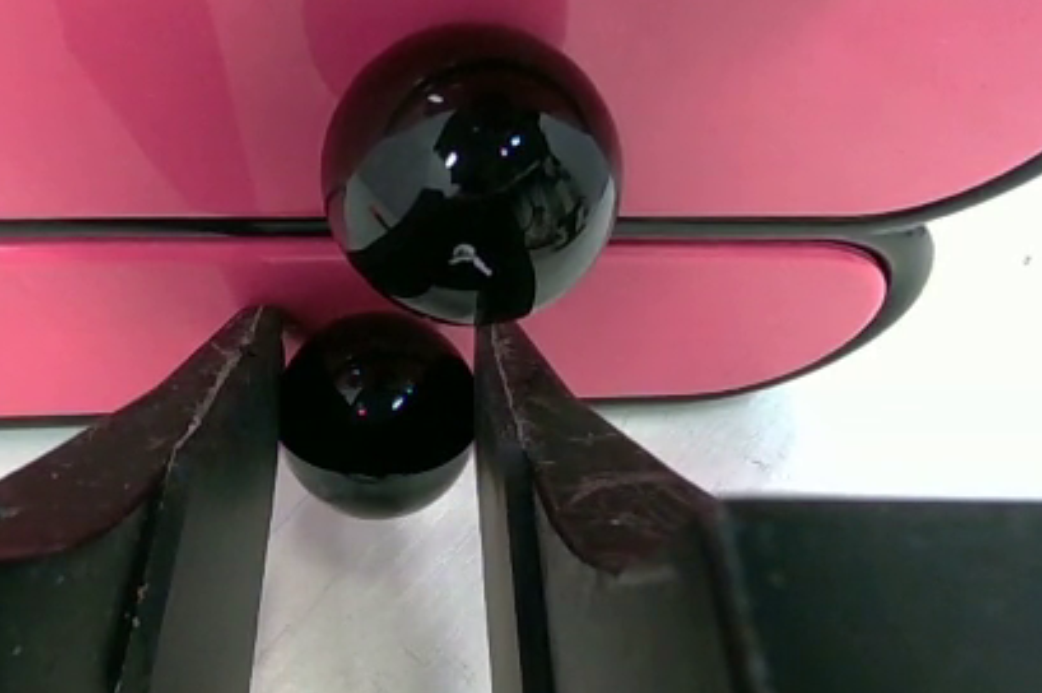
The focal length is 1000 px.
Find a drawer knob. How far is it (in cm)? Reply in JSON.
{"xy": [470, 166], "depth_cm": 8.8}
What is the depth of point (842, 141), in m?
0.13
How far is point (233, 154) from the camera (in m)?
0.11
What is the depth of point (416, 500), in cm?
14.3
